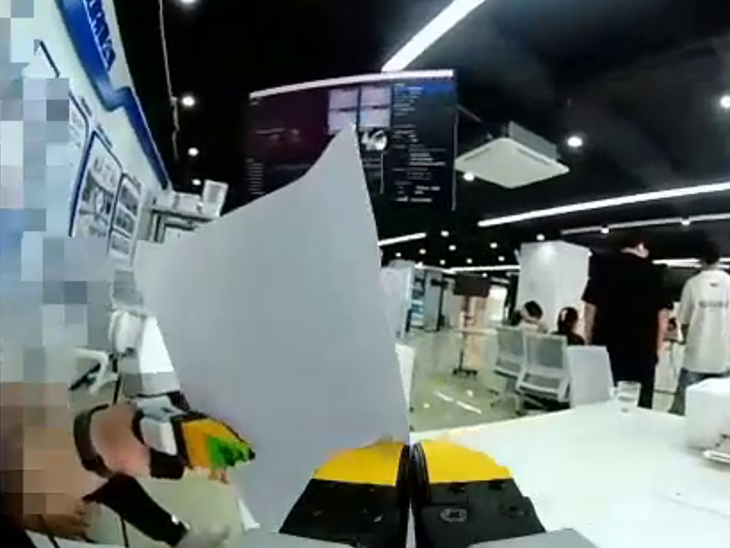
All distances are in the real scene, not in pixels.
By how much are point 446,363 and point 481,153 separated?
3.160 meters

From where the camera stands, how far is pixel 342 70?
2.809 metres

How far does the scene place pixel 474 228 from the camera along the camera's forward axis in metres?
5.514

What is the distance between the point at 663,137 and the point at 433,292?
3.725 m

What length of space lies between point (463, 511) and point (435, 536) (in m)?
0.010

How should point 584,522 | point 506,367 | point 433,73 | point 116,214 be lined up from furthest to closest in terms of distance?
point 506,367
point 116,214
point 433,73
point 584,522

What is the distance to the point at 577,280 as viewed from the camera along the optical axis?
5482mm

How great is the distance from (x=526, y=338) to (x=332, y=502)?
11.592 feet

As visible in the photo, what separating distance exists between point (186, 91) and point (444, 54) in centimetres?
258.9

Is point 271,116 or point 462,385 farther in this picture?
point 462,385

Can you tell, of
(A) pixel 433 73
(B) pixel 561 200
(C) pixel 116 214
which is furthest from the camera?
(B) pixel 561 200

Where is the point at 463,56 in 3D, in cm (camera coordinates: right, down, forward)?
(68.9, -162.4, 237.1)

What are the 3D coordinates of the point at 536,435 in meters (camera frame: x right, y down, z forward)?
(0.385, 0.375, 0.739)

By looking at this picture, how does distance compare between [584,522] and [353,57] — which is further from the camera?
[353,57]

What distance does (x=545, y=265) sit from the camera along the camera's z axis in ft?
17.803

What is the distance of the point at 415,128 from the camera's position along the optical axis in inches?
33.06

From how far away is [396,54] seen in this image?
2075 millimetres

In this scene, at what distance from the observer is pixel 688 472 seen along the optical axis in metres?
0.424

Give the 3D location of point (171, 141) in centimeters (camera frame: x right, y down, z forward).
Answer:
(-269.2, -178.1, 443.1)

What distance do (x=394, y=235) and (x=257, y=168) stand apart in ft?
15.614

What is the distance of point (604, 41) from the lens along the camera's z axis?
176.3 cm

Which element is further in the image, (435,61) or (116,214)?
(116,214)

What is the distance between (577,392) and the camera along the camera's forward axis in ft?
4.649
